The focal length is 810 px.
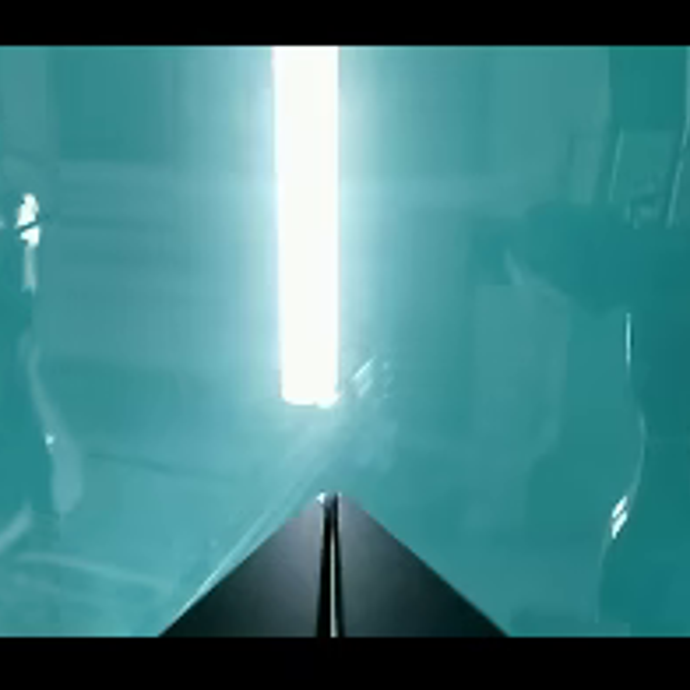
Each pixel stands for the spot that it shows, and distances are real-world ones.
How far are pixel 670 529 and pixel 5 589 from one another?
0.31 m

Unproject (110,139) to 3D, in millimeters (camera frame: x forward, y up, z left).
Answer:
(307, 79, 89)

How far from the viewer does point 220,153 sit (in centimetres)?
29.8

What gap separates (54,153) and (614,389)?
229mm

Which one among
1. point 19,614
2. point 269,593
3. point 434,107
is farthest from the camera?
point 19,614

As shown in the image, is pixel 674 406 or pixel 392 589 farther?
pixel 674 406

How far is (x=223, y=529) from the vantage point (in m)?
0.35

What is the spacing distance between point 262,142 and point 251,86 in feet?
0.06

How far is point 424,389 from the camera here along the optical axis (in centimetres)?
30.5

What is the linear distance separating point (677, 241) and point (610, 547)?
0.377ft

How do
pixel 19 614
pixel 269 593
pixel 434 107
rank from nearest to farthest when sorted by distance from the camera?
1. pixel 269 593
2. pixel 434 107
3. pixel 19 614

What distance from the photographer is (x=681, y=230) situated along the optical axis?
267 millimetres

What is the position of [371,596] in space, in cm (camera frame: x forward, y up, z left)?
(11.6, -3.7, -0.4)

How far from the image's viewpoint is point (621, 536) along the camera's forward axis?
30.3 centimetres

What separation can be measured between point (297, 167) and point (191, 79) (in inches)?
1.96

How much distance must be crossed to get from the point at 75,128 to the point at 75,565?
0.666 feet

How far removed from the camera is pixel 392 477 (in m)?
0.32

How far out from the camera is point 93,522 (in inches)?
14.44

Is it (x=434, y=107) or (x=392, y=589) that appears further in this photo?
(x=434, y=107)

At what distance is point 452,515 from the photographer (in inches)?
12.52

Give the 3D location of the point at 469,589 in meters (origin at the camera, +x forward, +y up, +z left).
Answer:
(0.325, -0.099, -0.050)

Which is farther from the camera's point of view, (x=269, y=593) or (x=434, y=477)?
(x=434, y=477)

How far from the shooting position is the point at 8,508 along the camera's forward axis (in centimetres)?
37.8
